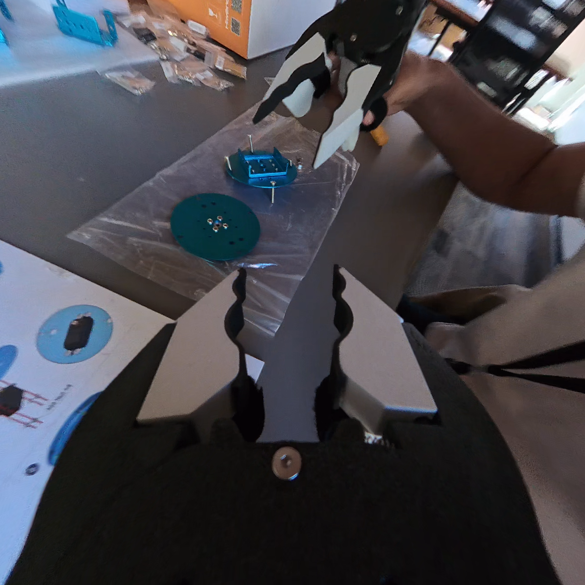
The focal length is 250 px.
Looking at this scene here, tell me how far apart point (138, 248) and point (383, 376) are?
20.9 cm

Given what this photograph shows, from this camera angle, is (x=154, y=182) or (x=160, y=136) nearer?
(x=154, y=182)

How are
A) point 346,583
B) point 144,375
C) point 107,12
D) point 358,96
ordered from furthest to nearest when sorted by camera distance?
1. point 107,12
2. point 358,96
3. point 144,375
4. point 346,583

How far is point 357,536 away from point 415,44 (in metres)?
5.303

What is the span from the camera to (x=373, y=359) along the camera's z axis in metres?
0.077

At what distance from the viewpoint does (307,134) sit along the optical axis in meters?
0.354

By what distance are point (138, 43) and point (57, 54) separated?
0.105 metres

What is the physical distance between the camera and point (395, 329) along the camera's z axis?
0.089 meters

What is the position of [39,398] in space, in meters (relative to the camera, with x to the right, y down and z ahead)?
(-0.146, 0.061, 0.141)

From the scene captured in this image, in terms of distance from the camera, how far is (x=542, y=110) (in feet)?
11.948

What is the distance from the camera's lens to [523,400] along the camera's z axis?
0.792 feet

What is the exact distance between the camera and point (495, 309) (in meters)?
0.316

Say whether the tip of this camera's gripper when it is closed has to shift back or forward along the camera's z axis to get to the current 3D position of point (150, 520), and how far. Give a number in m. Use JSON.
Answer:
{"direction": "back", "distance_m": 0.110}

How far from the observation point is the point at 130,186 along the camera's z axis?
0.745 ft

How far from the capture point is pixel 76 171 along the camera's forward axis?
219 millimetres

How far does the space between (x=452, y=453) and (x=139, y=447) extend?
0.231 feet

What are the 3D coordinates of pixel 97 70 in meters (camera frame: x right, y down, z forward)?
(-0.224, -0.256, 0.283)

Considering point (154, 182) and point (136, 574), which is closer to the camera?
point (136, 574)

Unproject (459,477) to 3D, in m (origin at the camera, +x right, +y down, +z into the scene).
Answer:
(0.035, 0.038, 0.051)

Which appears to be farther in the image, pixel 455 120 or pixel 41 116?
pixel 455 120

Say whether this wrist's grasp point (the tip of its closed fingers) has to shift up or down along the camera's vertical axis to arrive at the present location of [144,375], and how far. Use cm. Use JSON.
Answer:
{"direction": "down", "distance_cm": 3.9}

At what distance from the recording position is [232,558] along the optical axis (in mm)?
39

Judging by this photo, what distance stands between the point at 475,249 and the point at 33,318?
2140 millimetres

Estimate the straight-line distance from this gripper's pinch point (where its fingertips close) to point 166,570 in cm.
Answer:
13.0

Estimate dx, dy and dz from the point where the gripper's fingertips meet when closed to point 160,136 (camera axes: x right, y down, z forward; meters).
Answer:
(-0.145, -0.156, 0.115)

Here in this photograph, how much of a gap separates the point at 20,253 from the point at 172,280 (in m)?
0.101

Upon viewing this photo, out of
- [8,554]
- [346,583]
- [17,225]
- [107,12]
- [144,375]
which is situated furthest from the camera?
[107,12]
